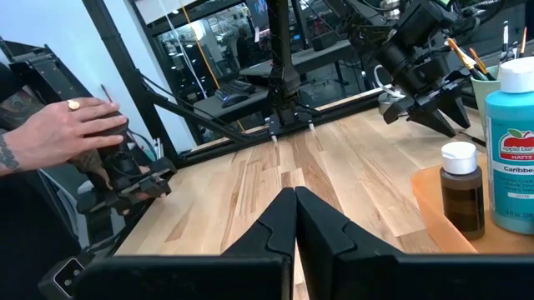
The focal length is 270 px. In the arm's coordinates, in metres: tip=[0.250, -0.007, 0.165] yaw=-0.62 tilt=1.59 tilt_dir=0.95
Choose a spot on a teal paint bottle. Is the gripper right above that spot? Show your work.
Teal paint bottle: pixel (509, 102)
Spot straight below the gripper: below the image
Offset right in the image ≈ 0.176 m
Offset up in the image ≈ 0.123 m
Image right, in the arm's axes = (cos(yaw), sin(yaw)) = (cos(-0.62), sin(-0.62)) = (0.814, -0.581)
Image up, in the arm's axes = (-sin(yaw), cos(yaw)) = (0.581, 0.814)
Move = offset right × image right + offset up × image up = 0.176 × (0.814, -0.581) + 0.123 × (0.581, 0.814) = (0.215, -0.002) m
Goal = tip + move = (0.250, -0.007) + (0.215, -0.002) = (0.465, -0.009) m
Distance to move = √(0.215² + (-0.002)²) = 0.215 m
Lined up (within 0.02 m)? 0.215 ≥ 0.02, so no
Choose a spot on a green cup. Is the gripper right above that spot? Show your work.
Green cup: pixel (485, 87)
Spot straight below the gripper: below the image
Offset right in the image ≈ 0.263 m
Offset up in the image ≈ 0.274 m
Image right, in the arm's axes = (cos(yaw), sin(yaw)) = (cos(-0.62), sin(-0.62)) = (0.814, -0.581)
Image up, in the arm's axes = (-sin(yaw), cos(yaw)) = (0.581, 0.814)
Move = offset right × image right + offset up × image up = 0.263 × (0.814, -0.581) + 0.274 × (0.581, 0.814) = (0.373, 0.070) m
Goal = tip + move = (0.250, -0.007) + (0.373, 0.070) = (0.623, 0.063) m
Distance to move = √(0.373² + 0.070²) = 0.380 m
Lined up (within 0.02 m)? 0.380 ≥ 0.02, so no
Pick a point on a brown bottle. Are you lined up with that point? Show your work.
Brown bottle: pixel (460, 172)
Spot straight below the gripper: below the image
Offset right in the image ≈ 0.137 m
Offset up in the image ≈ 0.130 m
Image right, in the arm's axes = (cos(yaw), sin(yaw)) = (cos(-0.62), sin(-0.62)) = (0.814, -0.581)
Image up, in the arm's axes = (-sin(yaw), cos(yaw)) = (0.581, 0.814)
Move = offset right × image right + offset up × image up = 0.137 × (0.814, -0.581) + 0.130 × (0.581, 0.814) = (0.187, 0.026) m
Goal = tip + move = (0.250, -0.007) + (0.187, 0.026) = (0.437, 0.019) m
Distance to move = √(0.187² + 0.026²) = 0.189 m
Lined up (within 0.02 m)? 0.189 ≥ 0.02, so no
